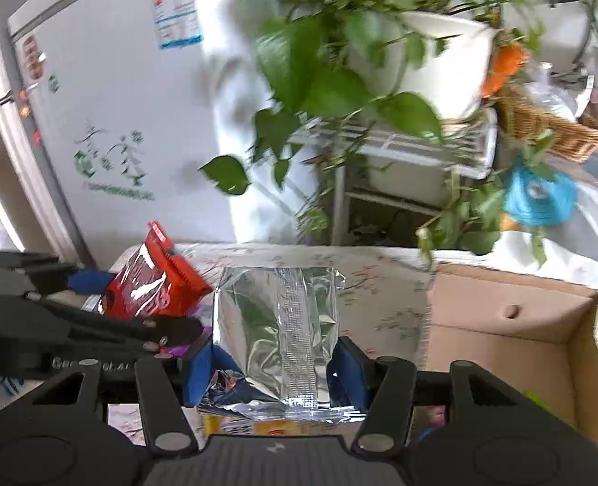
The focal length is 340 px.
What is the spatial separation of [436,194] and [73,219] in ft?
2.694

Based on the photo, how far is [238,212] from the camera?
462 mm

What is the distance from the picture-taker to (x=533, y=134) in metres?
0.344

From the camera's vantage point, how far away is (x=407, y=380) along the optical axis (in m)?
0.080

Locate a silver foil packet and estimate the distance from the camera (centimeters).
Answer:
(278,316), 13.0 centimeters

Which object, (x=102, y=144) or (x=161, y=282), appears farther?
(x=102, y=144)

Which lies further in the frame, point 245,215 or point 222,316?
point 245,215

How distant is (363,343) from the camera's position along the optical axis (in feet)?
1.110

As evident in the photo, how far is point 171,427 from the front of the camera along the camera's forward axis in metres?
0.058

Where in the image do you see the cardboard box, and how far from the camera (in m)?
[512, 330], 0.302 m

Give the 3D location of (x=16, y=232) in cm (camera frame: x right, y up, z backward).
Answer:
(-96.2, 5.1, -88.6)

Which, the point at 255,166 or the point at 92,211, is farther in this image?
the point at 92,211

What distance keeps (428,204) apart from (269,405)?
606 millimetres

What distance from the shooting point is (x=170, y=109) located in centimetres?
38.5

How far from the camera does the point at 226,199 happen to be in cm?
44.1

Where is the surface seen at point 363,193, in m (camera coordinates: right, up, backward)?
(0.130, 0.100, -0.679)

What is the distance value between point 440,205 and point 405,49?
42.1cm

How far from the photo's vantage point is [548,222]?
37.8cm

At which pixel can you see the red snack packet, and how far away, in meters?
(151, 288), 0.186 meters

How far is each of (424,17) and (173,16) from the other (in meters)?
0.262
